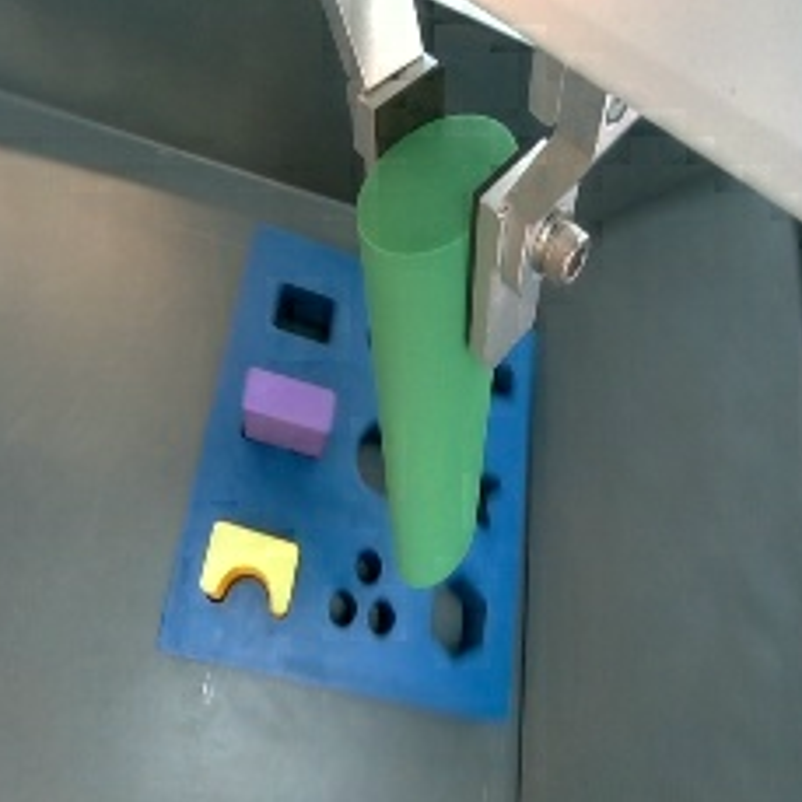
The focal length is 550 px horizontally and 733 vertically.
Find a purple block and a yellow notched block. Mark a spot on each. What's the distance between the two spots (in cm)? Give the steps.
Purple block: pixel (281, 411), depth ~ 32.8 cm
Yellow notched block: pixel (232, 551), depth ~ 30.2 cm
Gap in the image plane ~ 6.1 cm
Depth gap = 32.8 - 30.2 = 2.6 cm
Distance = sqrt(gap in the image plane**2 + depth gap**2) = sqrt(6.1**2 + 2.6**2) = 6.6 cm
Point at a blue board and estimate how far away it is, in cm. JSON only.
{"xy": [348, 625], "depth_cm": 38.0}
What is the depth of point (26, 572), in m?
0.357
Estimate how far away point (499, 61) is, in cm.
40.3
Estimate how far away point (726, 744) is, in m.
0.344
